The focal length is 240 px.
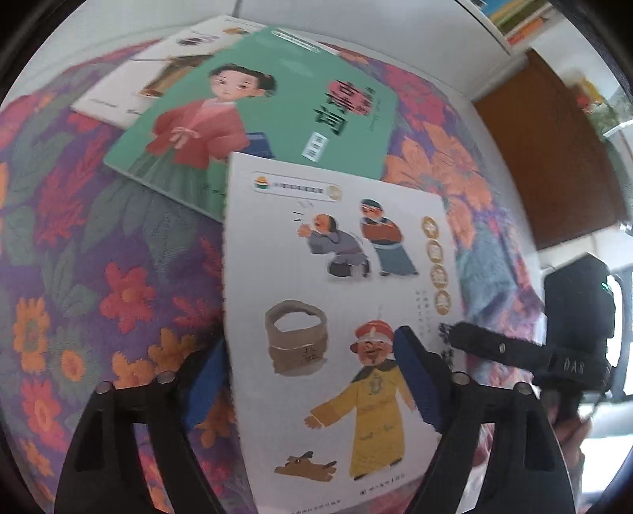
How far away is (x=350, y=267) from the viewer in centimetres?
13.9

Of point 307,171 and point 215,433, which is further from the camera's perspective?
point 307,171

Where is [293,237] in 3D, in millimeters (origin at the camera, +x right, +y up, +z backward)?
(-11, 14, -129)

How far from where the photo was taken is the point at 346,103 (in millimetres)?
175

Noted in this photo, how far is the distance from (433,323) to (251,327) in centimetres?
12.4

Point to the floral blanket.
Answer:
[99,257]

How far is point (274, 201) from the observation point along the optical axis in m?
0.129

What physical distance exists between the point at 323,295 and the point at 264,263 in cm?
3.5

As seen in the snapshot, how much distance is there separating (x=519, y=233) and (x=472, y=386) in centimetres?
37.9

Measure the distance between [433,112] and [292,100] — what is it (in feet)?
0.674

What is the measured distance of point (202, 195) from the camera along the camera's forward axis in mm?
117

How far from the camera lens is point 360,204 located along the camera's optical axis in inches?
5.99

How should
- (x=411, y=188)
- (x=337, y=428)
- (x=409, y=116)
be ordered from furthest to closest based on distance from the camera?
(x=409, y=116) > (x=411, y=188) > (x=337, y=428)

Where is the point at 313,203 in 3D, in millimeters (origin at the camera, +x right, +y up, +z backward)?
(0, 35, -138)

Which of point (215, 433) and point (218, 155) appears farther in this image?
point (218, 155)

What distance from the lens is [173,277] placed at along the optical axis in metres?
0.104

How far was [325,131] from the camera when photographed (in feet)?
0.513

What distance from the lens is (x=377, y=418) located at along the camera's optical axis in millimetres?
123
